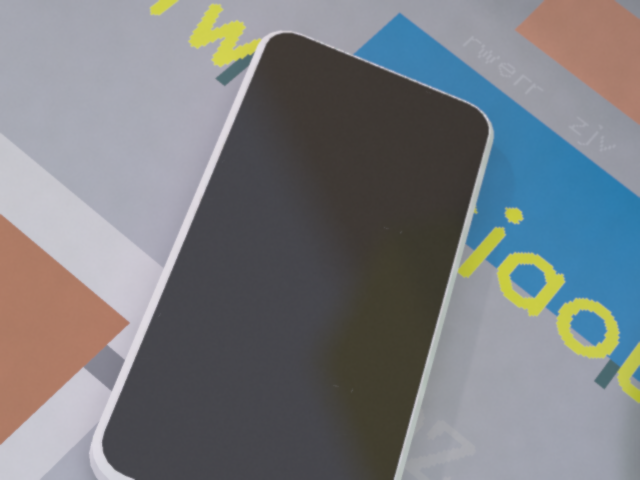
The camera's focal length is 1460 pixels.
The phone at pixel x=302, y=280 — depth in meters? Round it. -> 0.38
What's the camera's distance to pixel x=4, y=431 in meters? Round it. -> 0.34
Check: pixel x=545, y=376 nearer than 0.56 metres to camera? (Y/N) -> Y
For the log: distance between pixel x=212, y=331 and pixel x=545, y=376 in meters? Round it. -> 0.09
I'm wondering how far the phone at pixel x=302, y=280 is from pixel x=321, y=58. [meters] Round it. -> 0.08
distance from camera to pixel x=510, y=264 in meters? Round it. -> 0.41
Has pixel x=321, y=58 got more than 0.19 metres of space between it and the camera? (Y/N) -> Y
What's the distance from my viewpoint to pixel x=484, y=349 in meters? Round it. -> 0.39
